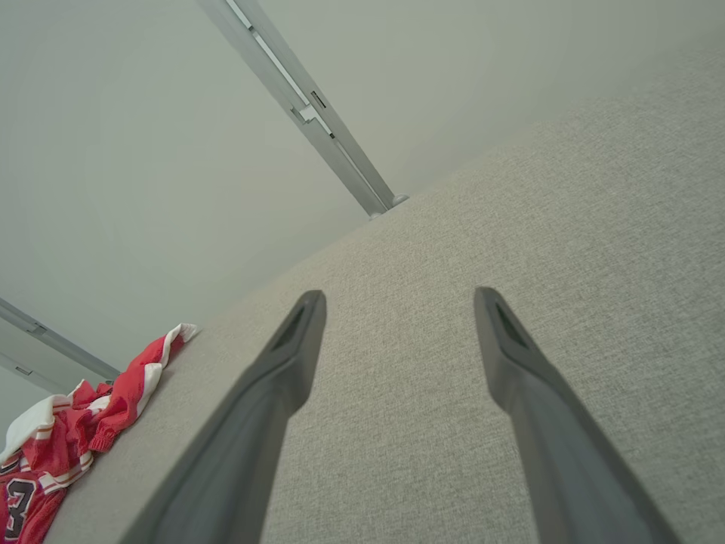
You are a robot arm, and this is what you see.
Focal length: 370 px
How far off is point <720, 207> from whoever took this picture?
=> 0.195 metres.
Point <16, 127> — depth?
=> 0.749 metres.
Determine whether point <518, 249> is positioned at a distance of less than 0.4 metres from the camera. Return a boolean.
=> True
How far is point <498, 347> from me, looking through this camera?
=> 0.084 metres.
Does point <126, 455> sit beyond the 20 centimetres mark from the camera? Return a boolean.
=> True
